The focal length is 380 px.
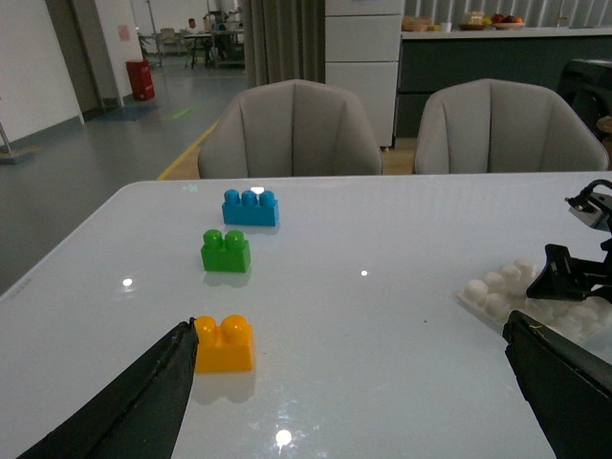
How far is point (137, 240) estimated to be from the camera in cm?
66.6

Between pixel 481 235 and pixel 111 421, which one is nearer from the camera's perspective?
pixel 111 421

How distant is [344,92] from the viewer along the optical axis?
100.5 centimetres

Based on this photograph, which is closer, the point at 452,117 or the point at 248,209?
the point at 248,209

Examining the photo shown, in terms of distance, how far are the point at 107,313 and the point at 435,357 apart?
0.41 meters

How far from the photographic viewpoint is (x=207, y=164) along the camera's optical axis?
3.285ft

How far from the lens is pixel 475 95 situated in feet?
3.33

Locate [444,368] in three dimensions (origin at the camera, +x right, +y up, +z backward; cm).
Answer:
(14.4, -14.0, -39.8)

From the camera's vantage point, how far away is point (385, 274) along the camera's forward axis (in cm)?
55.0

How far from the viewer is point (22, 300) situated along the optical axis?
528mm

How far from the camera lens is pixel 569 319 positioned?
15.82 inches

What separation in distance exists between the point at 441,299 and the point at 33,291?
57.0 centimetres

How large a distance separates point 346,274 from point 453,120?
0.66 metres

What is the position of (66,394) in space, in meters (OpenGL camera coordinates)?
(-0.247, -0.164, -0.389)

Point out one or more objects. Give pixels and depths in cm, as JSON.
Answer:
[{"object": "yellow block", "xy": [225, 344], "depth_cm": 38.4}]

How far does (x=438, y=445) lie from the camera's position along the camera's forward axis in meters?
0.33

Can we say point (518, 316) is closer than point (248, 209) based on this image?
Yes

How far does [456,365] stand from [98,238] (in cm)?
61.1
